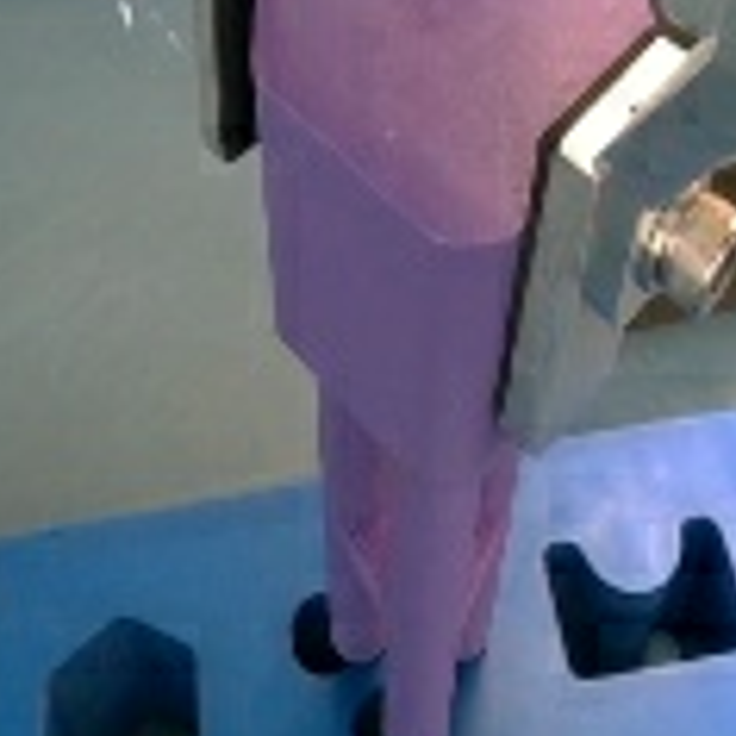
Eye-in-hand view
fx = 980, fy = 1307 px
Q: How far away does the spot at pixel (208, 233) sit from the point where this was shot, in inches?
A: 15.7 inches
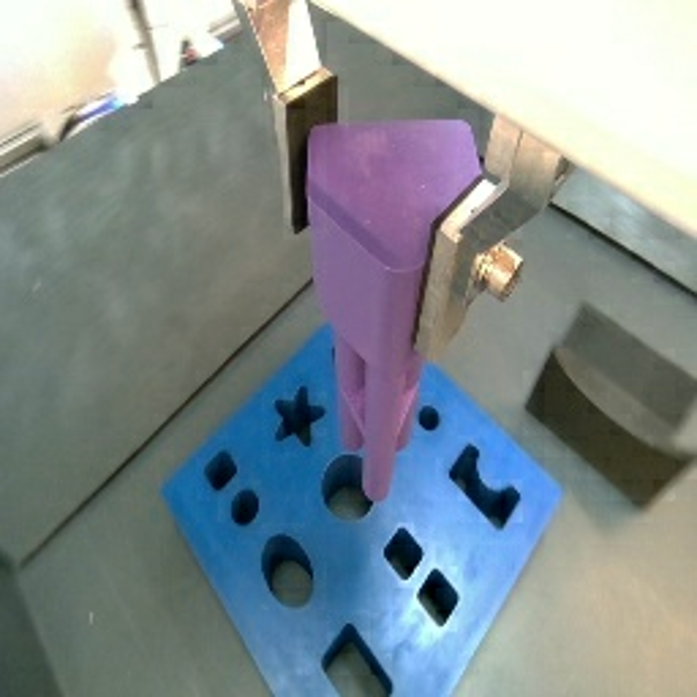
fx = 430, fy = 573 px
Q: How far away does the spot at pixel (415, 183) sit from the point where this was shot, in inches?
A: 5.4 inches
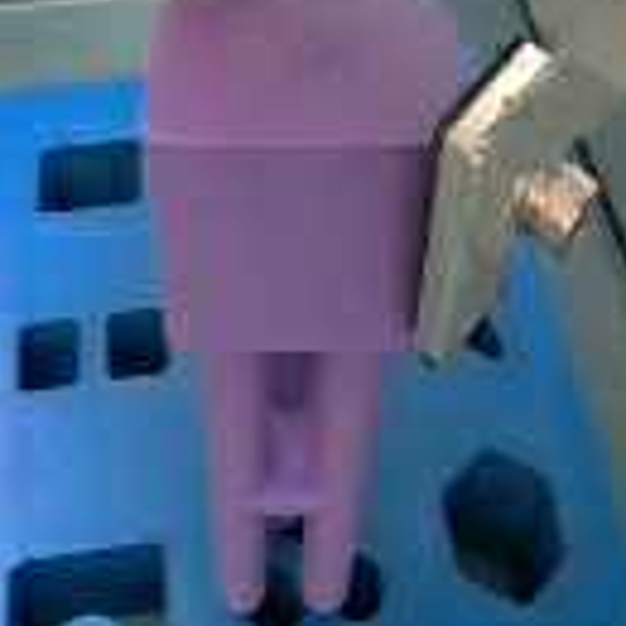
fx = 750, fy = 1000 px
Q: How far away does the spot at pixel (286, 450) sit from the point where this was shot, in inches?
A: 7.7 inches
